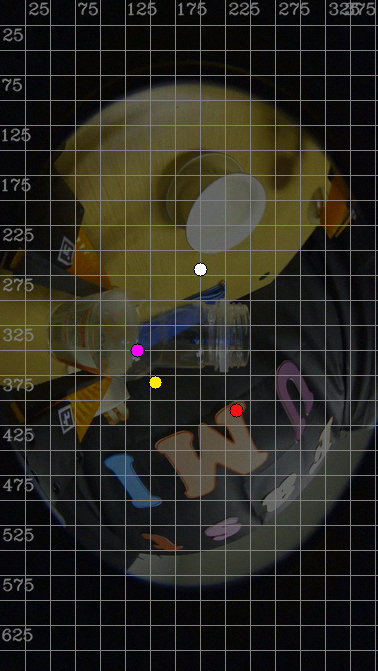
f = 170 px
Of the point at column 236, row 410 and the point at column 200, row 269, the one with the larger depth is the point at column 236, row 410.
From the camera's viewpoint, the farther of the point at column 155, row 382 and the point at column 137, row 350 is the point at column 155, row 382.
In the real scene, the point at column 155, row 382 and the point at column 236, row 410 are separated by 32.8 cm, point to point.
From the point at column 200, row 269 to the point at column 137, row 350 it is 30.0 cm.
